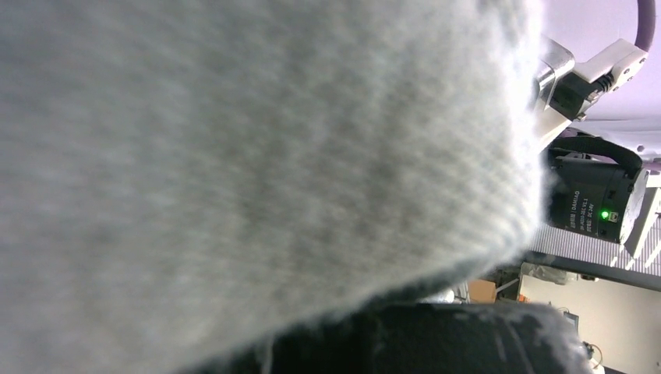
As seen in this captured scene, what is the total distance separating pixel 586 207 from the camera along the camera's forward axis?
23.6cm

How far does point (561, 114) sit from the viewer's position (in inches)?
7.46

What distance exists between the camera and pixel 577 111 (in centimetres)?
18.6

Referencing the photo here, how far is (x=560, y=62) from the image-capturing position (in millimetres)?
173

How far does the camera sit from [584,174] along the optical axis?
0.238 m

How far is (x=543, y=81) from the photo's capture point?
17.5 cm

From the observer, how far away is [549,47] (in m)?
0.181

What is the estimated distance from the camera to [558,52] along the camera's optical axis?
0.583 feet

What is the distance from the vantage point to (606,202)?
0.747 feet

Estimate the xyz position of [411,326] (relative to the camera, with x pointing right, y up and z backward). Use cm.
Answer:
(0.7, -1.3, -3.2)
